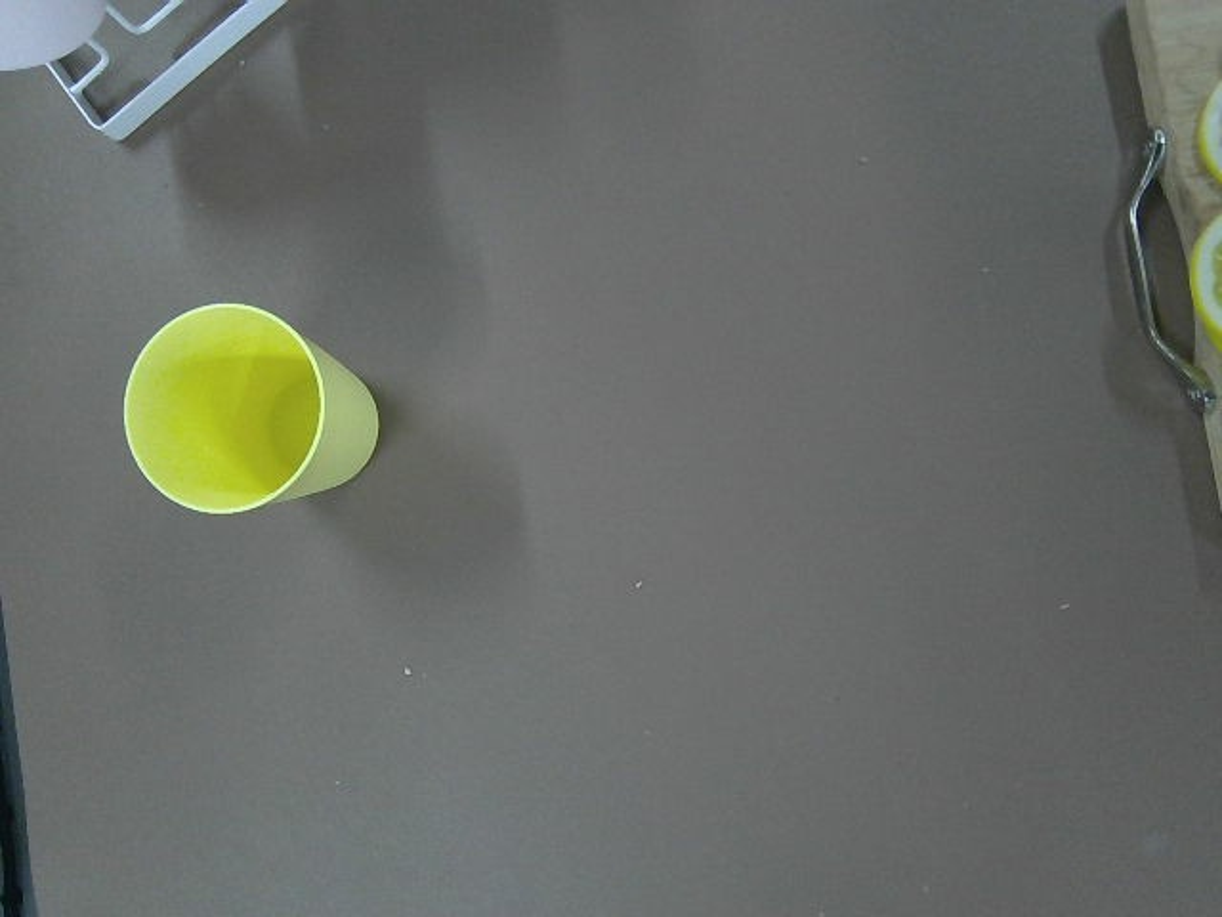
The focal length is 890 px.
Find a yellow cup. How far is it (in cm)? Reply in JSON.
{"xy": [243, 419], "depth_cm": 37.4}
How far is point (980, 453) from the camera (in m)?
0.362
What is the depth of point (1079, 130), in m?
0.365
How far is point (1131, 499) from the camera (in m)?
0.355
